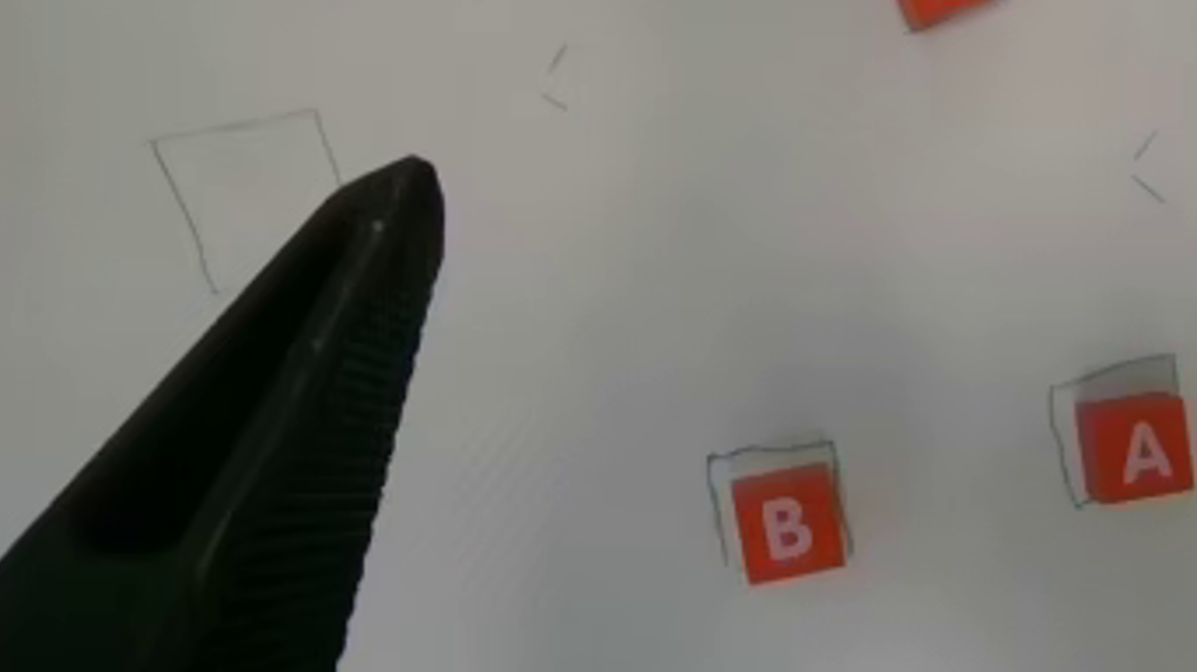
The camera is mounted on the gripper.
What gripper opening do I need for the orange block at [1135, 453]? [centimetres] Answer in JSON.
Answer:
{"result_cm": 3.3}
